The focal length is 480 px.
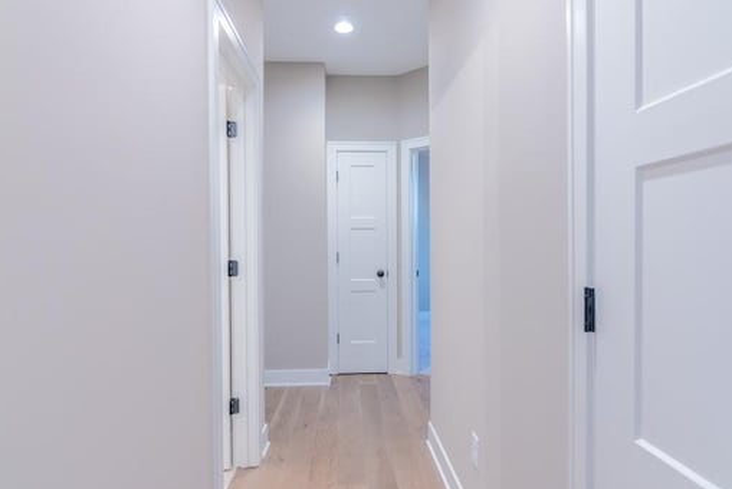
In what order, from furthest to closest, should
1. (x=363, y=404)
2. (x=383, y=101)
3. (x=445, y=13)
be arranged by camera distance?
(x=383, y=101) > (x=363, y=404) > (x=445, y=13)

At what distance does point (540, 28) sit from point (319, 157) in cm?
314

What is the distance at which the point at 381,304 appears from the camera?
15.4 feet

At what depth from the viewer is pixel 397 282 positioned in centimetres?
469

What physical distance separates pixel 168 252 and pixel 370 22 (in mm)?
2832

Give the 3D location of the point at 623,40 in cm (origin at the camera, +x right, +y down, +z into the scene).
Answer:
(49, -38, 93)

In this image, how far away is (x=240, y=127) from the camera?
2661 millimetres

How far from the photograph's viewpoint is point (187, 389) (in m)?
1.52

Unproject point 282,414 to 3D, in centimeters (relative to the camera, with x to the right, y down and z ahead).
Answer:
(-62, 126, 352)

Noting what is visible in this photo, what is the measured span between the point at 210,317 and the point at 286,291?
100 inches

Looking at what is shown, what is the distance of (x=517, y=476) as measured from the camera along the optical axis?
1439mm

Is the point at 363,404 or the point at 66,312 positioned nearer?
the point at 66,312

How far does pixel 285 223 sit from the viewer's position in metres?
4.31

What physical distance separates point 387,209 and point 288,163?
41.5 inches

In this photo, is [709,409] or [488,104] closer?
[709,409]

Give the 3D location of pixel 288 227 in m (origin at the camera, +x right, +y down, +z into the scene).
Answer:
(-0.69, -0.14, 4.31)

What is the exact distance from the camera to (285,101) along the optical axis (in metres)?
4.29

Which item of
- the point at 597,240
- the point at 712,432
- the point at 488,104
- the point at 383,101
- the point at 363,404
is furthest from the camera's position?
the point at 383,101

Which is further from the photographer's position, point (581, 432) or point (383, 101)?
point (383, 101)

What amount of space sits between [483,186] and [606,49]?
86cm

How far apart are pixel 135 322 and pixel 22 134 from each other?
1.76 feet

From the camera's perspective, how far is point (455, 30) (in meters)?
2.30

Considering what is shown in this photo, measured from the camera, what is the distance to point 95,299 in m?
0.95
